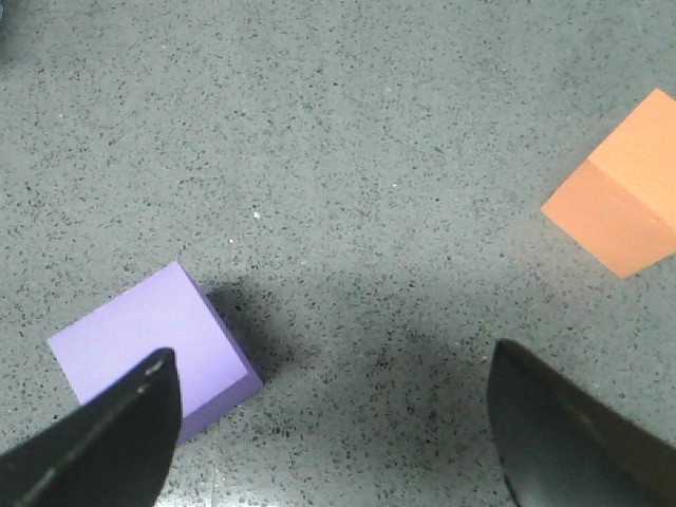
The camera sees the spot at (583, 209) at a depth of twenty-eight centimetres.
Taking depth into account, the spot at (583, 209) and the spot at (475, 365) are ten centimetres apart.
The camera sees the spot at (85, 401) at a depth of twenty-one centimetres.
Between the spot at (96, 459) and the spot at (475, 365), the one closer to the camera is the spot at (96, 459).
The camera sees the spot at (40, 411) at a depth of twenty-six centimetres.
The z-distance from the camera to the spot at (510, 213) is thirty-one centimetres.
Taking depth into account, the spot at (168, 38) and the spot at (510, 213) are twenty-four centimetres apart.
